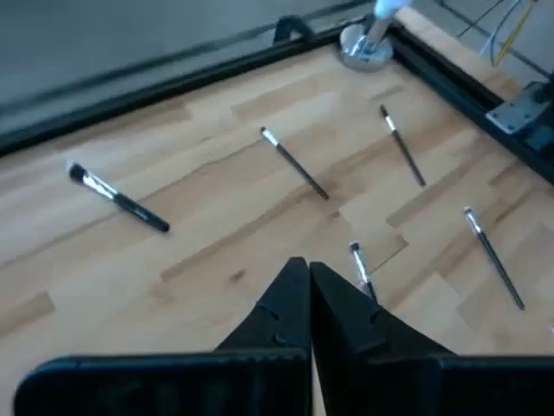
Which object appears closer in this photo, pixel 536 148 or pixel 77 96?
pixel 536 148

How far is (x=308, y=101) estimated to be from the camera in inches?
22.85

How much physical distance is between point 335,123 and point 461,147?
201 millimetres

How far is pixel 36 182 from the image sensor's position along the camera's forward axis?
42.6 centimetres

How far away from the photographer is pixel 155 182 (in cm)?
45.1

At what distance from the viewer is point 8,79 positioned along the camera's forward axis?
1668mm

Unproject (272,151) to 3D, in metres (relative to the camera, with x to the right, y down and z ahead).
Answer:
(-0.006, -0.076, 0.510)

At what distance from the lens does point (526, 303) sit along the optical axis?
439 millimetres

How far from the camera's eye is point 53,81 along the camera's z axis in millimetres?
1704

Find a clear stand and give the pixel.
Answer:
(372,32)

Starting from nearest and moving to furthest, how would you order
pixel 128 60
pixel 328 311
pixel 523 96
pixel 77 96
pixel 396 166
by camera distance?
1. pixel 328 311
2. pixel 396 166
3. pixel 523 96
4. pixel 77 96
5. pixel 128 60

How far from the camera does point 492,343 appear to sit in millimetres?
404

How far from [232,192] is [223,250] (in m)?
0.080

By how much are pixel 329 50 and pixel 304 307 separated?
0.667 metres

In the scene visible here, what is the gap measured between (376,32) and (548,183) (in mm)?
359

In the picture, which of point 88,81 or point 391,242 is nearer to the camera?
point 391,242

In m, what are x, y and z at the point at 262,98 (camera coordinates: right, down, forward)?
(-0.022, -0.164, 0.565)

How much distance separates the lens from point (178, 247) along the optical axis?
0.408 m
